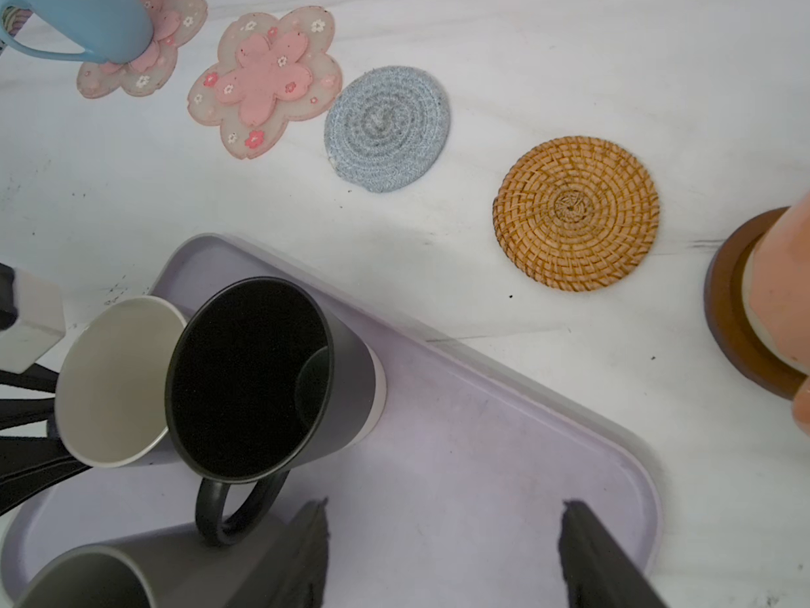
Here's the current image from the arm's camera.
Question: how far do I still have to push forward to be even with the woven tan disc @ [577, 200]
I need it in m. Answer in JSON.
Answer: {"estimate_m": 0.232}

Question: Across and up/down, how far is the woven tan disc @ [577, 200] from where the TCP is pointing? I need it in m. Answer in JSON. Use signs: + is right and down.
Answer: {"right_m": 0.090, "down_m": -0.001}

Question: Is the brown coaster @ [742, 347] less than 0.09m from where the fingers end? Answer in JSON.
Answer: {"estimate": false}

